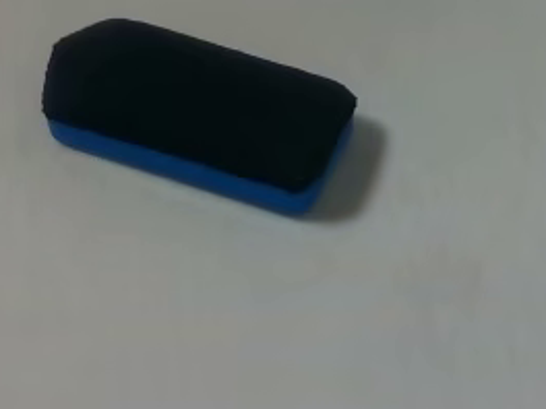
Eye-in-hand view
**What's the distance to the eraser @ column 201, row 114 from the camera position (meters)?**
Approx. 0.477 meters.

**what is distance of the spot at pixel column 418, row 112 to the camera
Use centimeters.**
Approx. 50.9 centimeters.

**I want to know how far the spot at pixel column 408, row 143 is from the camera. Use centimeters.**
Approx. 49.9 centimeters.

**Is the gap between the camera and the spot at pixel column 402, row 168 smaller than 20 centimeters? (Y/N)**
N.

